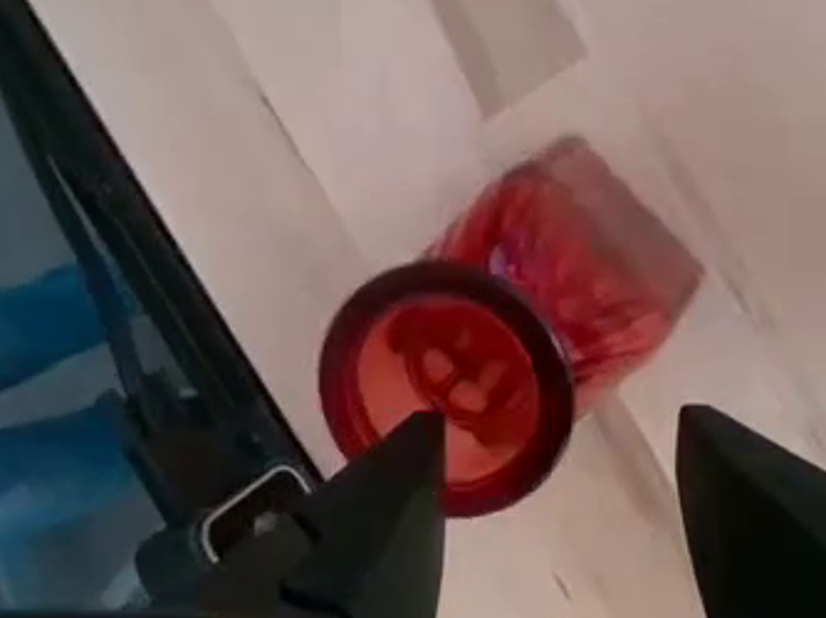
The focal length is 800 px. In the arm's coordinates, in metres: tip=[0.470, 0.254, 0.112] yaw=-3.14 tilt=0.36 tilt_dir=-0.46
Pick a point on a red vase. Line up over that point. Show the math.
Red vase: pixel (510, 342)
Spot straight below the gripper: (568, 435)
Gap right in the picture ≈ -0.008 m
Gap up in the picture ≈ 0.013 m
Picture right, in the arm's axes = (cos(yaw), sin(yaw)) = (cos(-3.14), sin(-3.14)) = (-1.000, -0.002)
Picture up, in the arm's axes = (-sin(yaw), cos(yaw)) = (0.002, -1.000)
Move = gap right × picture right + gap up × picture up = -0.008 × (-1.000, -0.002) + 0.013 × (0.002, -1.000) = (0.008, -0.013) m
Target = tip + move = (0.470, 0.254) + (0.008, -0.013) = (0.478, 0.241) m
Length of the move = √(0.008² + (-0.013)²) = 0.015 m
Lined up before moving (within 0.02 m)? 0.015 < 0.02, so yes
